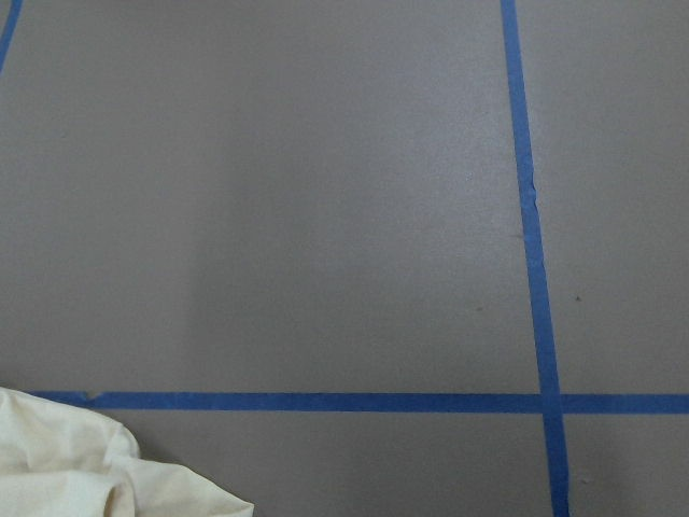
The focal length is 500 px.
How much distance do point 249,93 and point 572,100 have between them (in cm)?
22.0

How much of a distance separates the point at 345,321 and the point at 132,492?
0.151m

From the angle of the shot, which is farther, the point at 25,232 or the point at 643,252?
the point at 25,232

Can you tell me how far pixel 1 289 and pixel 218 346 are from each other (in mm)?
159

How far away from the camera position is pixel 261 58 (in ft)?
1.207

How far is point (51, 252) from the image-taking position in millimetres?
335

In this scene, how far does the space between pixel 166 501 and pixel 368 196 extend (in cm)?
21.1

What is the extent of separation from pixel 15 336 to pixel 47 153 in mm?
135

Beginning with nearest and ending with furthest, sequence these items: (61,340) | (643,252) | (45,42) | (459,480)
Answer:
(459,480), (643,252), (61,340), (45,42)

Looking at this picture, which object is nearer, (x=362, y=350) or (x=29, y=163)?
(x=362, y=350)

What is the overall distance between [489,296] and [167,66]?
0.289 m

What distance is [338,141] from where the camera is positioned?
1.101 ft

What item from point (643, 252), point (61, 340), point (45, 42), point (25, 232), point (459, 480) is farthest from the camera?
point (45, 42)

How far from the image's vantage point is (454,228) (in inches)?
11.98

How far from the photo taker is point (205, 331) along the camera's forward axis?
303mm

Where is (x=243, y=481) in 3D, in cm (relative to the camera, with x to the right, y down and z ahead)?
(-5.6, 12.3, 27.1)

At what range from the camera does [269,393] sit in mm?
285

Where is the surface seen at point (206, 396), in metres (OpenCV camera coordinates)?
(-0.081, 0.081, 0.289)

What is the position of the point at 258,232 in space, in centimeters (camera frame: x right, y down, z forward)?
(-5.6, -1.6, 32.1)

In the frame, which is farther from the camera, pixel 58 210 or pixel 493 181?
pixel 58 210

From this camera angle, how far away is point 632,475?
249 mm

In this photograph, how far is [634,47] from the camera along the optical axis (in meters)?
0.331

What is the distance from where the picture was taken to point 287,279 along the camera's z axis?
0.307m
